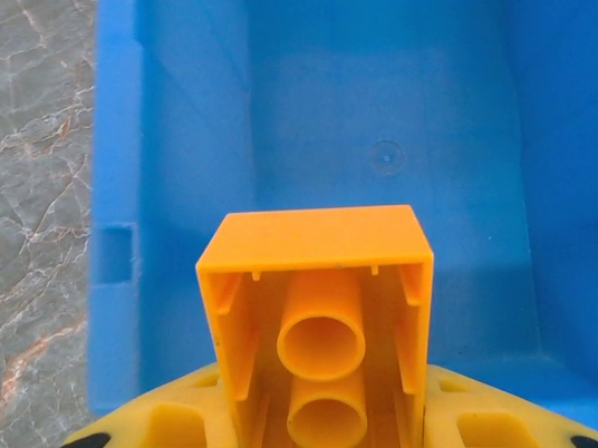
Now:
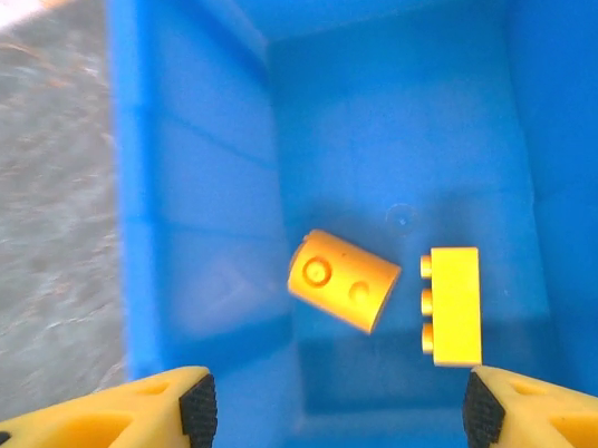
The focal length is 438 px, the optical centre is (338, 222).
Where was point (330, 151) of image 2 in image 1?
[312, 79]
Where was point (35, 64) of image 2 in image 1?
out of view
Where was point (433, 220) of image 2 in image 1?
[418, 159]
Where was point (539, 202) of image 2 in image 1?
[525, 147]
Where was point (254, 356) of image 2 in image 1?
hidden
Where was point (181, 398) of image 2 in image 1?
on the gripper
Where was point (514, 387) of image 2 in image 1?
on the gripper
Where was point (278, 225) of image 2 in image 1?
[249, 149]
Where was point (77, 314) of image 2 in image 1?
out of view
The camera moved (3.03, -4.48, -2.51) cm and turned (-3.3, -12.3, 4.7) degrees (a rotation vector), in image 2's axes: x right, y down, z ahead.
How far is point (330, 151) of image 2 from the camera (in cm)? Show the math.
Same point in image 1: (312, 79)
Lens distortion: small
Without the rotation = (312, 79) rotated by (3.3, 12.3, -4.7) degrees = (394, 48)
Parallax in y = 48 − 151 = -103 px
Pixels from centre = 48 − 222 = -174 px
Depth = (focal length × move down − pixels from centre × move ahead) / parallax = (438 × (-4.48) − (-174) × (-2.51)) / (-103) = (-1962.24 − 436.74) / (-103) = -2398.98 / (-103) = 23.3 cm
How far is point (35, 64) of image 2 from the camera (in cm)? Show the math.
Same point in image 1: out of view, so can't triangulate
Estimated depth ≈ 28.8 cm
